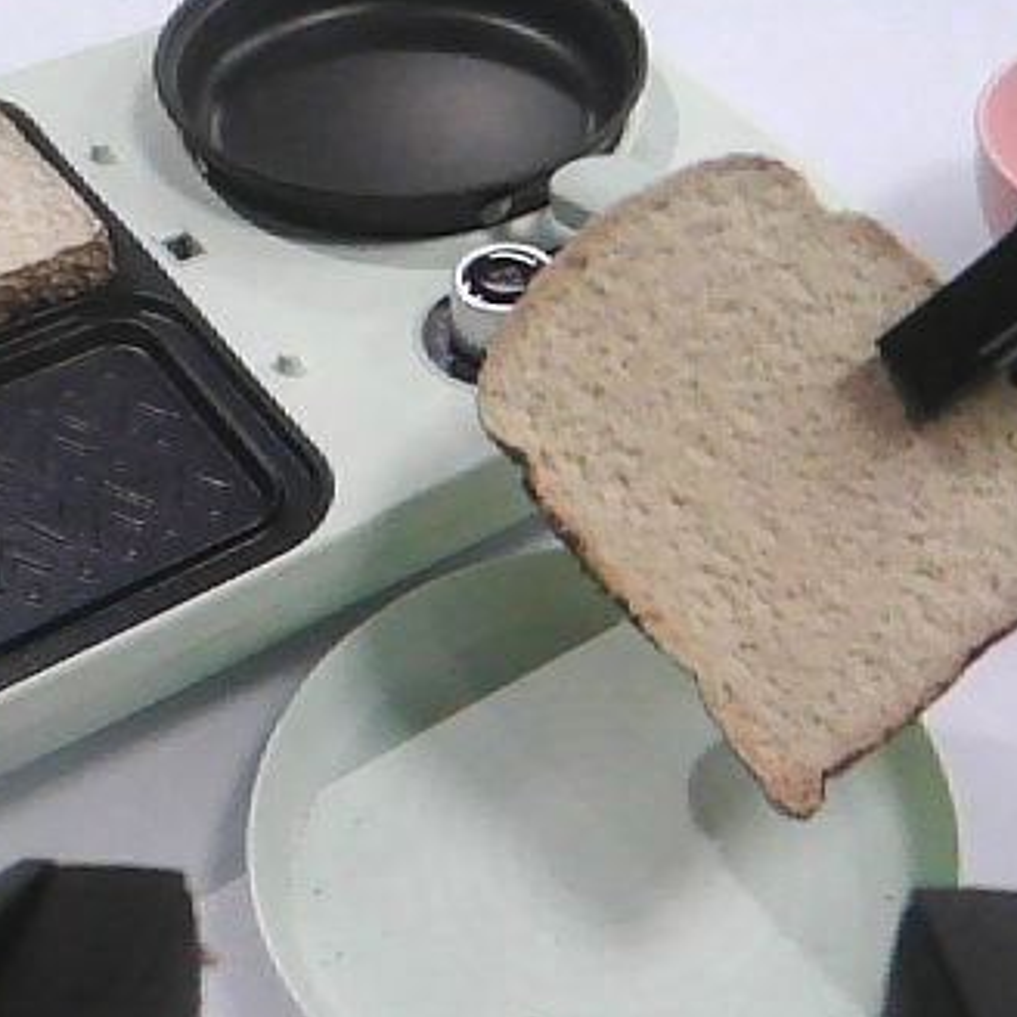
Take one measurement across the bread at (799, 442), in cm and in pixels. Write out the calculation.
Real span ≈ 13.6 cm
Endpoints: (606, 214), (977, 652)
Span in pixels = √((977 − 606)² + (652 − 214)²) = 574 px
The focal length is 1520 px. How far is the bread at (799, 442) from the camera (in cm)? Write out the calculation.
Depth = focal length × real span ÷ span in pixels = 1520 × 13.6 ÷ 574 = 36.0 cm
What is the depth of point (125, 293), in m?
0.464
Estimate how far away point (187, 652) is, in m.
0.399
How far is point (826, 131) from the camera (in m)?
0.625
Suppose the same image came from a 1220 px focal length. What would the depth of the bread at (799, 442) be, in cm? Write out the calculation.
Depth = focal length × real span ÷ span in pixels = 1220 × 13.6 ÷ 574 = 28.9 cm
